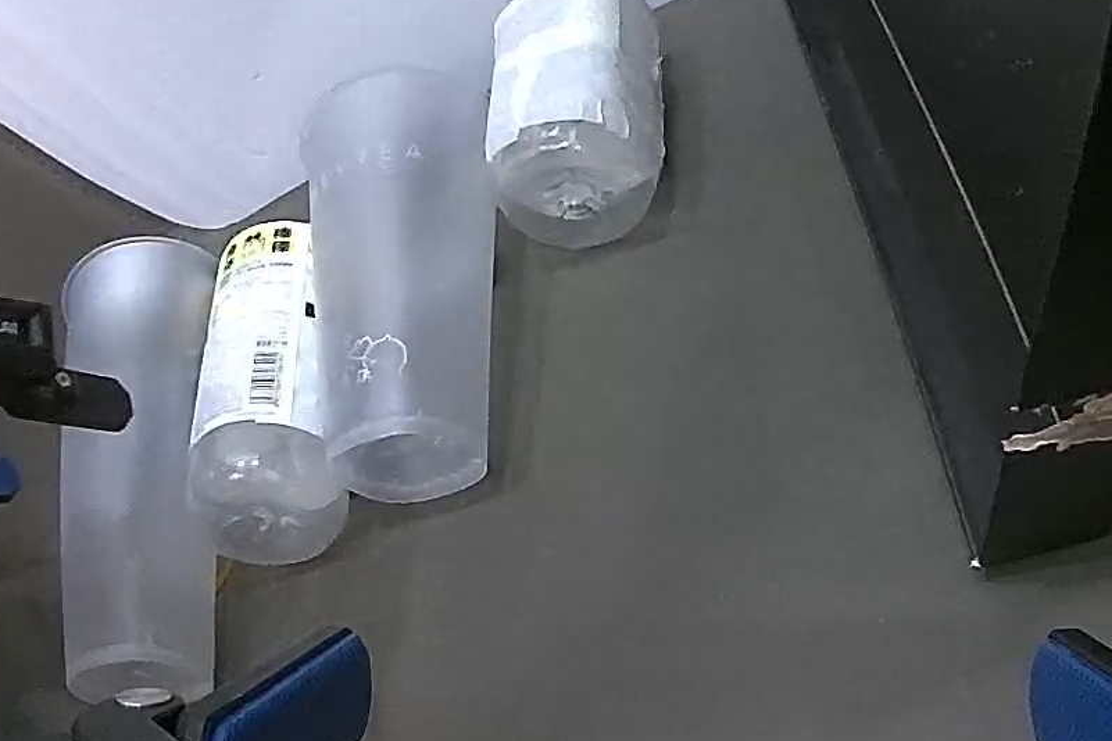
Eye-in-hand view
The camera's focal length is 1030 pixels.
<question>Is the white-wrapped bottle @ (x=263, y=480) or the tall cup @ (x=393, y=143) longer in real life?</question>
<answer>tall cup</answer>
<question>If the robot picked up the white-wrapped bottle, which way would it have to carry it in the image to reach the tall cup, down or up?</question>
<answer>up</answer>
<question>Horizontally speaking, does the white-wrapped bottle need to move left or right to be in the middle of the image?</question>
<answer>right</answer>
